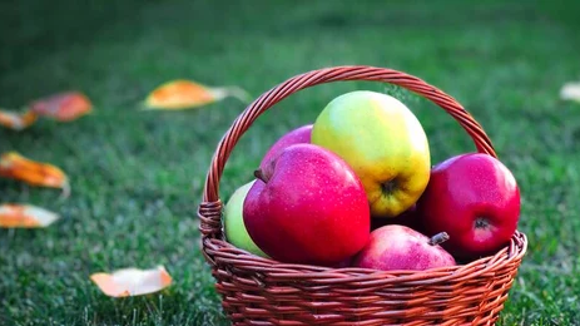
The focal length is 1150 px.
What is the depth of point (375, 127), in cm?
73.2
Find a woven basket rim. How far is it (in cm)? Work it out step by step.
Pixel: (368, 273)
Edges: (208, 258), (524, 253)
Size in pixels = √((524 - 208)² + (258 - 253)²) = 316 px
Actual size ≈ 18.7 cm
Depth = focal length × actual size / size in pixels = 1150 × 18.7 / 316 = 68.1 cm
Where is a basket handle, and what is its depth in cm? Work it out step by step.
Pixel: (301, 84)
Edges: (211, 164), (434, 87)
Size in pixels = √((434 - 211)² + (164 - 87)²) = 236 px
Actual size ≈ 15.2 cm
Depth = focal length × actual size / size in pixels = 1150 × 15.2 / 236 = 74.1 cm
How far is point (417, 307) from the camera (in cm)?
68.6
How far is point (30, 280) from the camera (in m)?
0.908
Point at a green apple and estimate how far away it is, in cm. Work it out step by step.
Pixel: (377, 147)
Edges: (338, 97), (417, 198)
Size in pixels = √((417 - 338)² + (198 - 97)²) = 128 px
Actual size ≈ 8.2 cm
Depth = focal length × actual size / size in pixels = 1150 × 8.2 / 128 = 73.7 cm
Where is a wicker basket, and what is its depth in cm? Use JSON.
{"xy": [360, 297], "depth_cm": 67.5}
